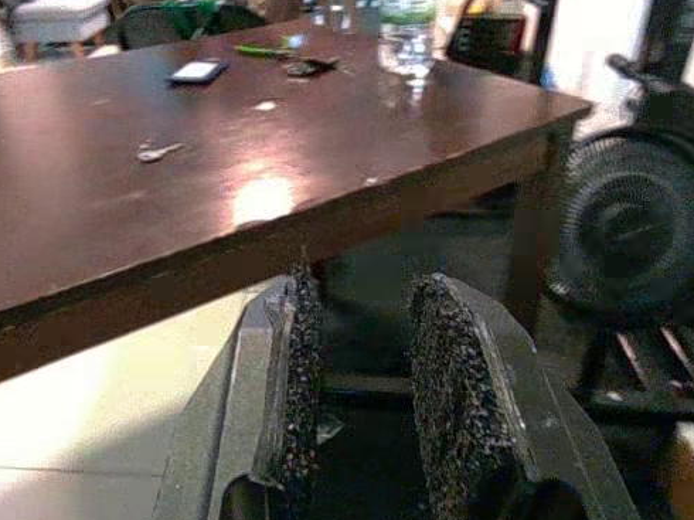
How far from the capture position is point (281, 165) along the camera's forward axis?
1.701ft

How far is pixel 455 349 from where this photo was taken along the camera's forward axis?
88mm

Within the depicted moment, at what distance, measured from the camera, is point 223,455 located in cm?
6.7

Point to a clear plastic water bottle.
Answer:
(407, 14)

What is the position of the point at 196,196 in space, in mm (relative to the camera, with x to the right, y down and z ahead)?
(-126, -54, 471)

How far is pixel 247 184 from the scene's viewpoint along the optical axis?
0.49 m

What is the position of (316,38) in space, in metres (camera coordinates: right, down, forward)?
(-0.056, -0.405, 1.026)

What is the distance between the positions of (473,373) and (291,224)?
14.91 inches

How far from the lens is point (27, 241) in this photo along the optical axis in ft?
1.37

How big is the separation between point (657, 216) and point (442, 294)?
88.6cm

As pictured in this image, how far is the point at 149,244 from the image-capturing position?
1.328 feet

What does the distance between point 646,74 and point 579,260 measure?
1.398 feet

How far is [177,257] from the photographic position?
40.2cm

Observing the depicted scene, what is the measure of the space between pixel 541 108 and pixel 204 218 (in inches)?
15.00

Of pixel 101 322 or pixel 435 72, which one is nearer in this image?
pixel 101 322

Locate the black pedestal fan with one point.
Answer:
(650, 225)

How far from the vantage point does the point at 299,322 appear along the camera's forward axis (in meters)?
0.09

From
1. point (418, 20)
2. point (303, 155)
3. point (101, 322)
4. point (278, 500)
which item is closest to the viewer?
point (278, 500)

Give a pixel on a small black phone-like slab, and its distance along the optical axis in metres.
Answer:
[198, 70], 0.823 metres

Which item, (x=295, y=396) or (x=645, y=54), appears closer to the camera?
(x=295, y=396)
